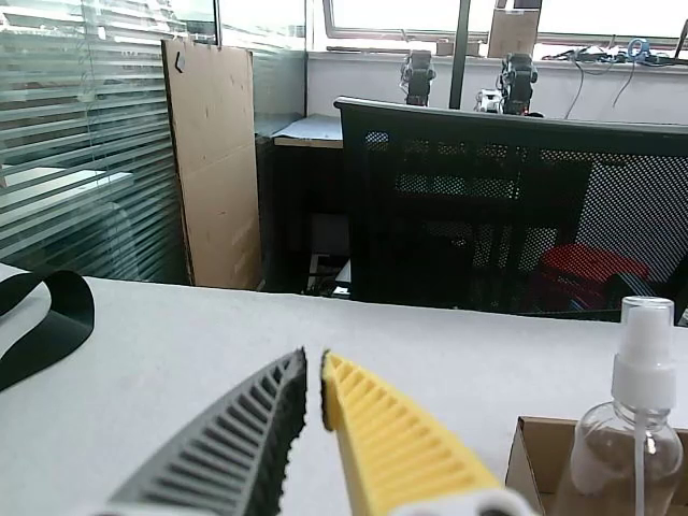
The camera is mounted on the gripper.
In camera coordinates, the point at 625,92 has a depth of 175 centimetres.
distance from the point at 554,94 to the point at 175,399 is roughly 188 centimetres
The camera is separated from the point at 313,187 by 161 centimetres.
